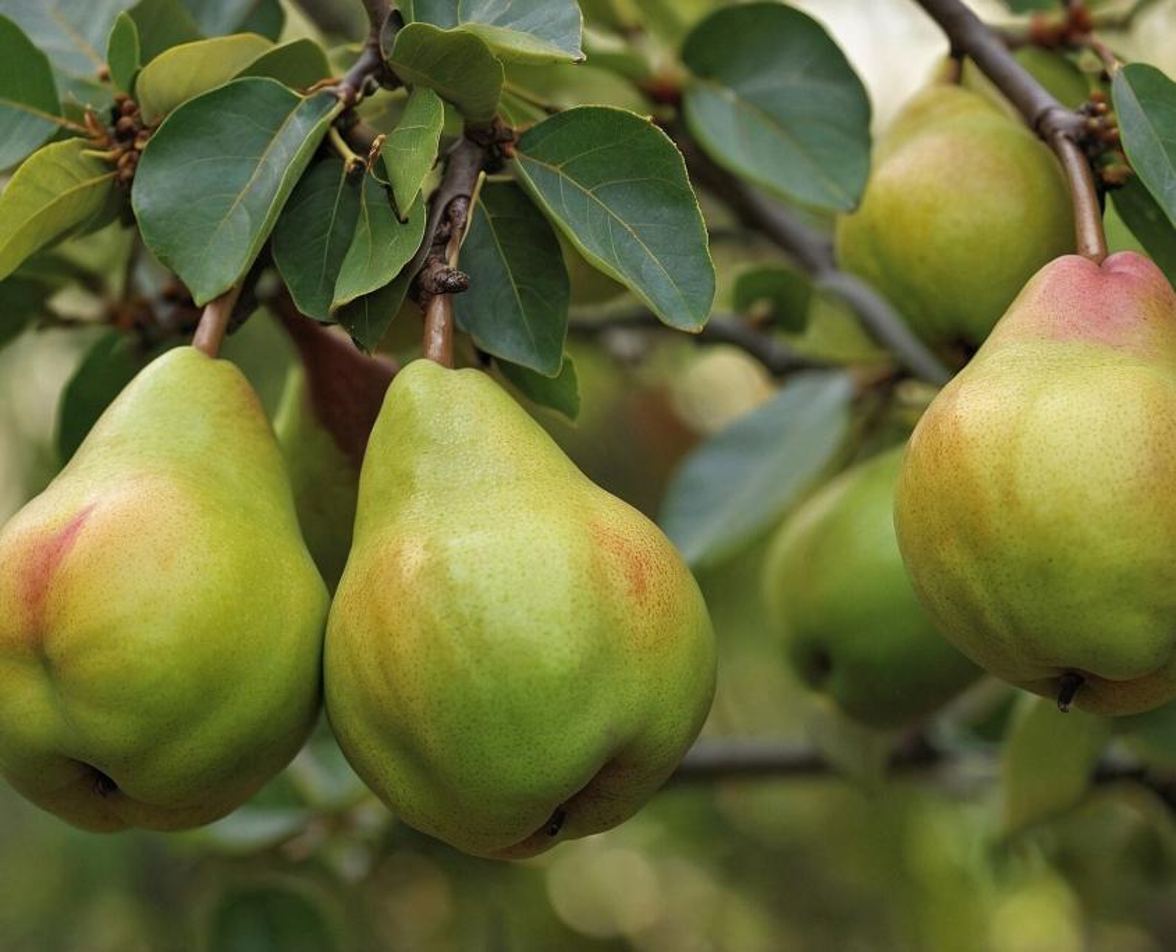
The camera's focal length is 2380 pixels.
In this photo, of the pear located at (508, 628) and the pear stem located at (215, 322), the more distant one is the pear stem.
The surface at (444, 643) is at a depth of four hundred thirty-one millimetres.
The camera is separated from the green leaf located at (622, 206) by four hundred eighty-seven millimetres.
